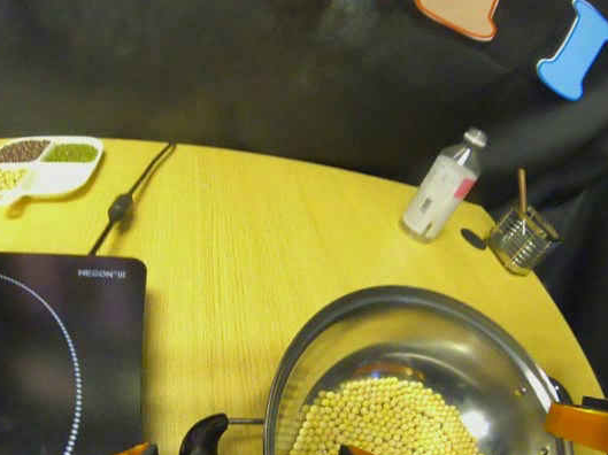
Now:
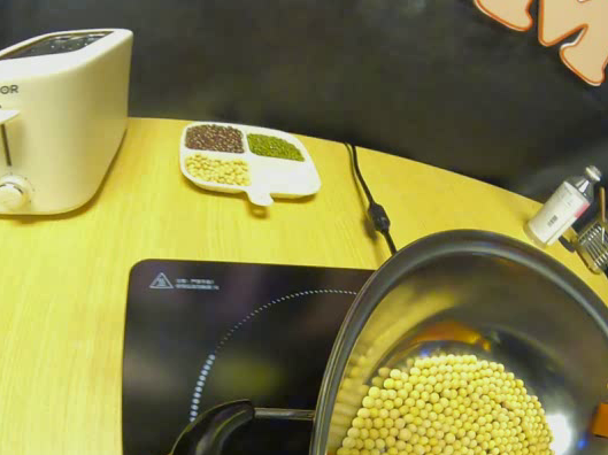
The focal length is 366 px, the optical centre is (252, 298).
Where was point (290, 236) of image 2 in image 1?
[31, 228]
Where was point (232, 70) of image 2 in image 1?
[58, 85]
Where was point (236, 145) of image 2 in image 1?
[33, 155]
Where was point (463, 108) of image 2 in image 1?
[307, 87]
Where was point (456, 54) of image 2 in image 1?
[279, 25]
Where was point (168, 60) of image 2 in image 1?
[12, 85]
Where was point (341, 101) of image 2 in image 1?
[161, 99]
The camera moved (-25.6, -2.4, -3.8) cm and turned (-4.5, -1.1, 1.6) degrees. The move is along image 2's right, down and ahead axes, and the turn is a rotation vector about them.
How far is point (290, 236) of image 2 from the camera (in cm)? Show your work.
In image 1: (31, 228)
Lens distortion: too large to triangulate
Depth ≈ 34.0 cm
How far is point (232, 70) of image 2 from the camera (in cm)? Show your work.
In image 1: (58, 85)
Lens distortion: too large to triangulate
Depth ≈ 40.2 cm
